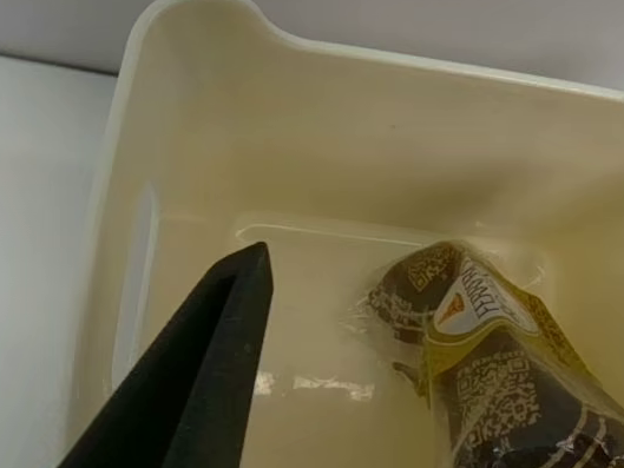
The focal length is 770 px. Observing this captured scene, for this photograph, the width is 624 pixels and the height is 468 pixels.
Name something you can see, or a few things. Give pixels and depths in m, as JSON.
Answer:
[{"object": "cream-white box", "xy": [439, 76], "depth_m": 0.159}]

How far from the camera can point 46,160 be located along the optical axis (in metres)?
0.27

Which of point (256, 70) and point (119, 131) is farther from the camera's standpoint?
point (256, 70)

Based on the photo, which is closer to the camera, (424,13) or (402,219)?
(424,13)

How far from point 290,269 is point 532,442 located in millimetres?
122

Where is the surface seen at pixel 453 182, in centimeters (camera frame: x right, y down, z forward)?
(3.9, -1.4, 21.0)

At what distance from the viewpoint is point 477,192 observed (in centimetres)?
21.4

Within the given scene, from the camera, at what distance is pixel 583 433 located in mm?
140

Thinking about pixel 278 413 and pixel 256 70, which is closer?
pixel 256 70

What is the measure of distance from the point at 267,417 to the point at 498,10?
13.7cm

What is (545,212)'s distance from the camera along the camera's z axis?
218 millimetres

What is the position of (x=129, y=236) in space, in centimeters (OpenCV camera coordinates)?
(-3.4, 0.1, 15.1)

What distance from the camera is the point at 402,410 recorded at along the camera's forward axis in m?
0.24

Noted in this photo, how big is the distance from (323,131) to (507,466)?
93mm

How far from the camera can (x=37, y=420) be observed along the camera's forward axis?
0.24 m

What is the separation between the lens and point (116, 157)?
0.14m

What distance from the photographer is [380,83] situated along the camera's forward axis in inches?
6.52
